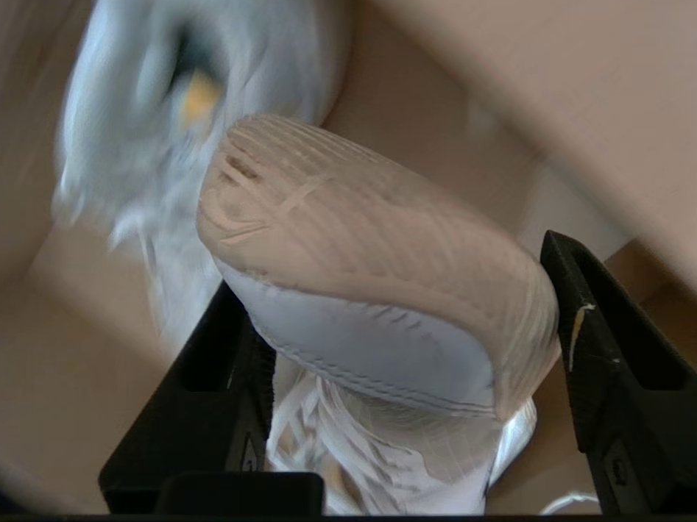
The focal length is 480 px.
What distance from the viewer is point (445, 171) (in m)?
0.275

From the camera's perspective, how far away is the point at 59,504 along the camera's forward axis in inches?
10.84

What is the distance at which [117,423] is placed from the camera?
0.333 metres

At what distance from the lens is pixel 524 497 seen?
0.226 m

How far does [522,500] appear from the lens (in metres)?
0.227

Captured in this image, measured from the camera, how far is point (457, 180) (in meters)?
0.276

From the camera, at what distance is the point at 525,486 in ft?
0.755

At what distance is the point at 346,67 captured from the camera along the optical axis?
256 millimetres
